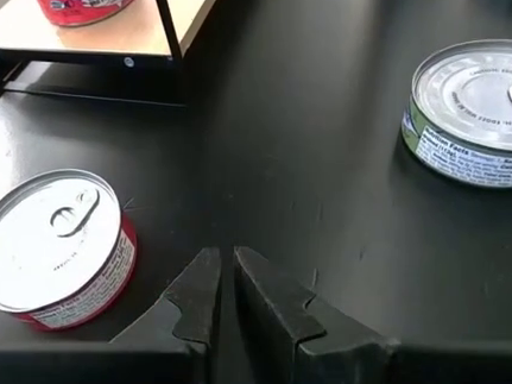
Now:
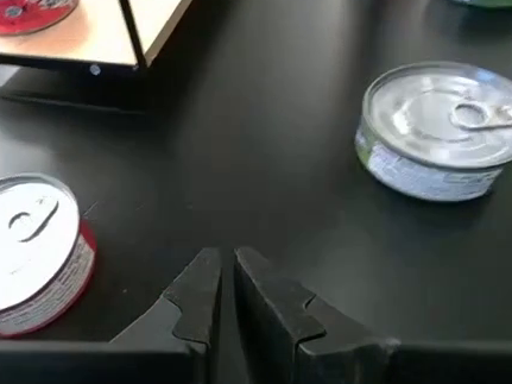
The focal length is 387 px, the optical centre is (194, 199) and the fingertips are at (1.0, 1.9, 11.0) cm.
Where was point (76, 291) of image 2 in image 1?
[120, 285]
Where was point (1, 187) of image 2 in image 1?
[42, 182]
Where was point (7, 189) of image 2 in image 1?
[48, 185]
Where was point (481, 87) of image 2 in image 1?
out of view
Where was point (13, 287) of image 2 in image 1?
[58, 281]
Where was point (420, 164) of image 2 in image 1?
[475, 149]
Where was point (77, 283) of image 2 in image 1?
[121, 277]
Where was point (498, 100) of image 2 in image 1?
out of view
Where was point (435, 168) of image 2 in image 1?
[491, 152]
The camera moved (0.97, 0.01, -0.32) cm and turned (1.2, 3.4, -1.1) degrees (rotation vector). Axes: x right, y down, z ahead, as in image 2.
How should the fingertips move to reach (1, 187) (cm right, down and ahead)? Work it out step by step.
In image 1: (42, 182)
Lens distortion: small
With the camera's turn undone = (42, 182) rotated by (-1.2, -3.4, 1.1) degrees = (15, 187)
Disparity in x = 15 - 1 = 14 px
Pixels from centre = 15 - 194 = -179 px
Depth = (focal length * move right - pixels from centre * move ahead) / disparity = (387 * 0.97 - (-179) * (-0.32)) / 14 = (375.39 - 57.28) / 14 = 318.11 / 14 = 22.7 cm
Right of the camera = (x - centre x) * depth / focal length = (1 - 194) * 22.7 / 387 = -11.3 cm
Down from the camera = (y - centre y) * depth / focal length = (187 - 199) * 22.7 / 387 = -0.7 cm
From the fingertips = (right, down, depth) - fingertips = (-11.3, -0.7, 22.7) - (1.0, 1.9, 11.0) = (-12.3, -2.6, 11.7) cm
Between the fingers? no
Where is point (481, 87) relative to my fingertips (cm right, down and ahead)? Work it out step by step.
In image 1: out of view, so can't triangulate
Depth ~ 21.8 cm
Right of the camera ~ 16.4 cm
Down from the camera ~ -6.4 cm
From the fingertips = (right, down, depth) - fingertips = (16.4, -6.4, 21.8) - (1.0, 1.9, 11.0) = (15.4, -8.3, 10.8) cm
Between the fingers? no
